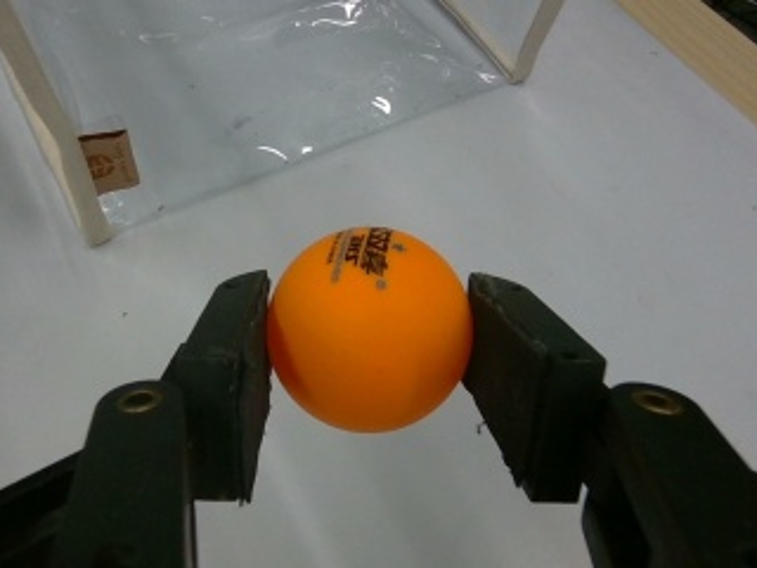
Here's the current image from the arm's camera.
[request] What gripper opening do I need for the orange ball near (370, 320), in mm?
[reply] Roughly 33 mm.
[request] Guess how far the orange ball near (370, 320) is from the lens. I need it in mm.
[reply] Its depth is about 72 mm.
